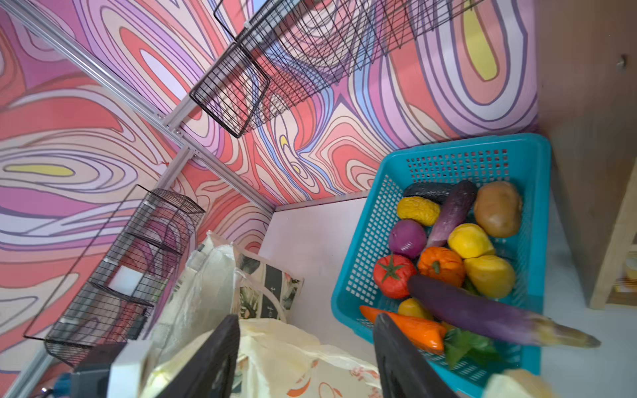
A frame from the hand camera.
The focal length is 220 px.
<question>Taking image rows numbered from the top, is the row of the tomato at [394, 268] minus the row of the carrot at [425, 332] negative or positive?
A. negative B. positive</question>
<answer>A.</answer>
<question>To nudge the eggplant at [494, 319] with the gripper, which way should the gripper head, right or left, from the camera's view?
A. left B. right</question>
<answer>B.</answer>
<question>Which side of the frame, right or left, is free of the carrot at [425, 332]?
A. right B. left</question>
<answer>B.</answer>
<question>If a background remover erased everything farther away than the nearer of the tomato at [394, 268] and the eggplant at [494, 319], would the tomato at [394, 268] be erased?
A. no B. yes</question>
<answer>B.</answer>
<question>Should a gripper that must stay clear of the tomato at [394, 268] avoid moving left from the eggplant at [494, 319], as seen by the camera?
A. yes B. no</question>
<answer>A.</answer>
